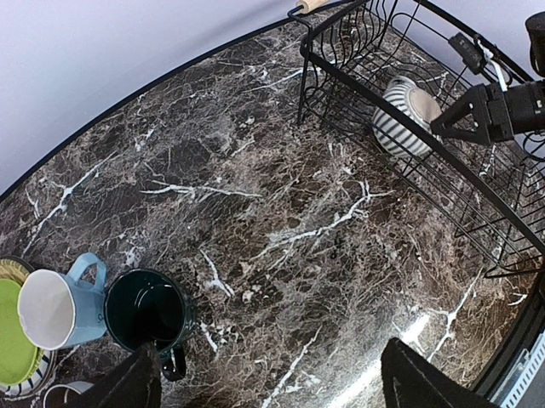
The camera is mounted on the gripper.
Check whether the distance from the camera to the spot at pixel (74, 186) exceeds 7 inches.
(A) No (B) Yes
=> B
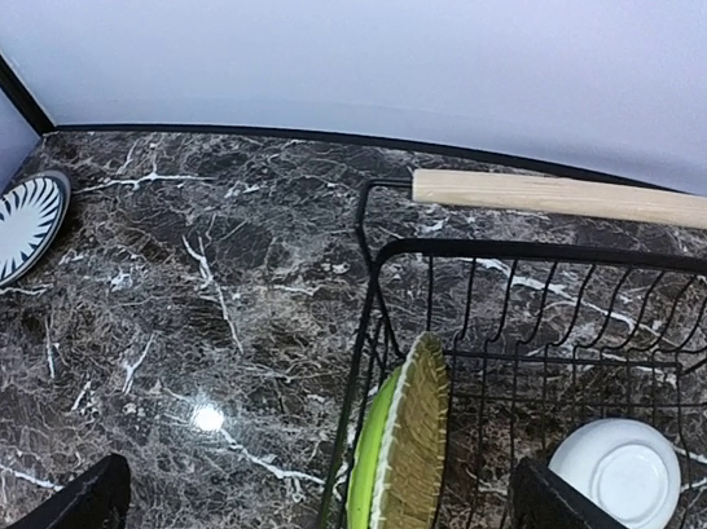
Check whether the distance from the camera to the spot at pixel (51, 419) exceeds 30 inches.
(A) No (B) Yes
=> A
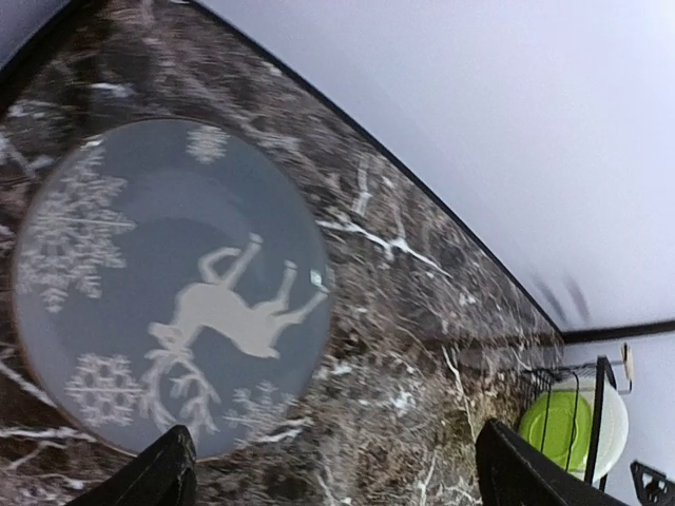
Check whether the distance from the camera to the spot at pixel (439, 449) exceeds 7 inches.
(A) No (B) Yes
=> B
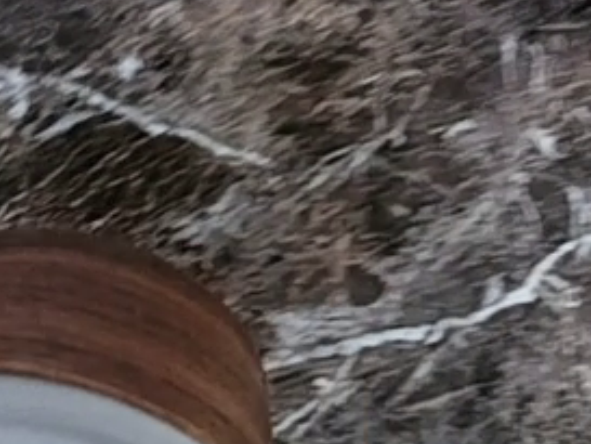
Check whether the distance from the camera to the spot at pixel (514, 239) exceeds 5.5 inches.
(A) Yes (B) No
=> A
